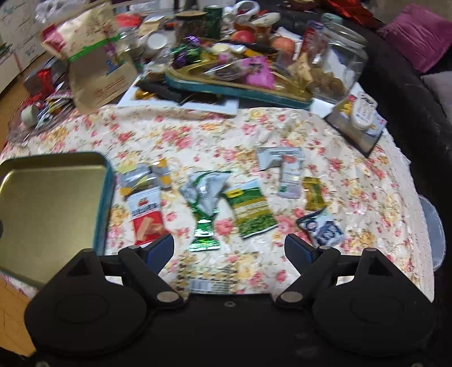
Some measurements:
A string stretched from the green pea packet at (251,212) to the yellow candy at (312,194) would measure 9.5cm.
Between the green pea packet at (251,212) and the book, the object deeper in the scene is the book.
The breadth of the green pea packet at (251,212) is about 4.8cm.
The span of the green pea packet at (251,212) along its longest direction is 7.1cm.
